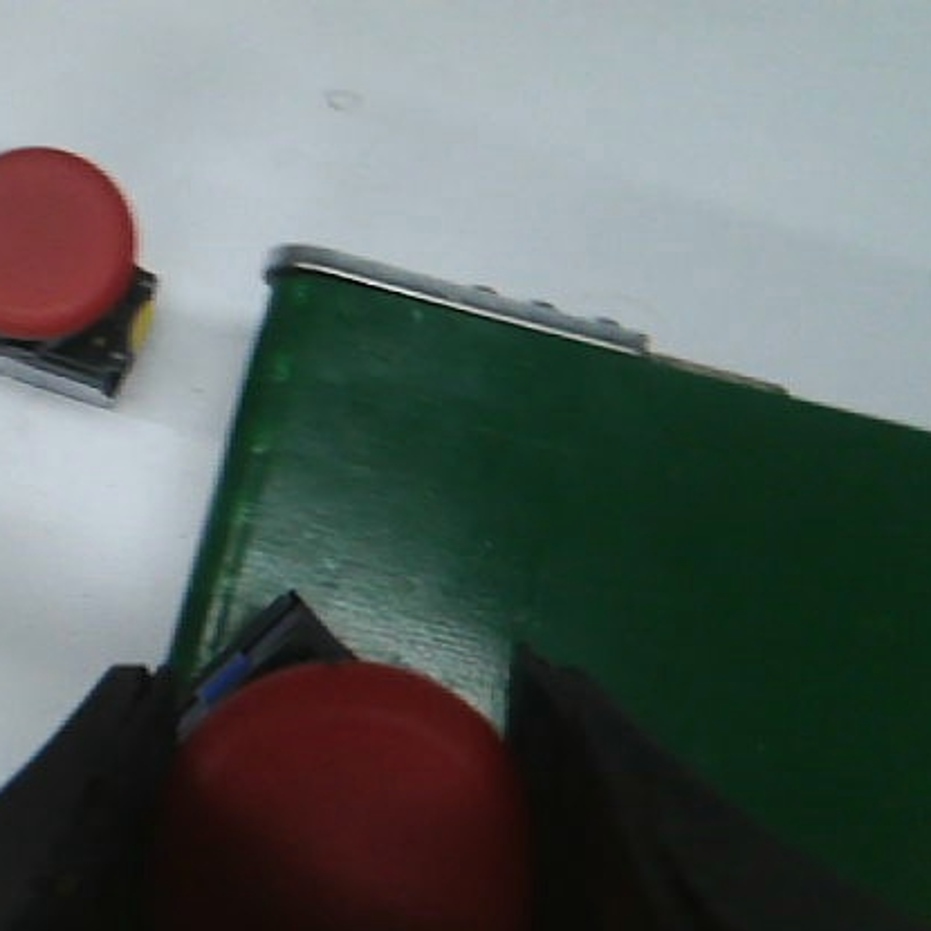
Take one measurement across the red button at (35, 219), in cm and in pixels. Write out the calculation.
Real size ≈ 3.7 cm
Opposite edges: (35, 149), (35, 337)
Size in pixels = 337 - 149 = 188 px
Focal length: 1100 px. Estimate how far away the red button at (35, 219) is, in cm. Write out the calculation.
Depth = focal length * real size / size in pixels = 1100 * 3.7 / 188 = 21.6 cm
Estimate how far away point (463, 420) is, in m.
0.226
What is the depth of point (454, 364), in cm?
22.7
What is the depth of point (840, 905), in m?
0.076
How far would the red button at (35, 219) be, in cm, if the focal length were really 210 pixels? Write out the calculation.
Depth = focal length * real size / size in pixels = 210 * 3.7 / 188 = 4.1 cm
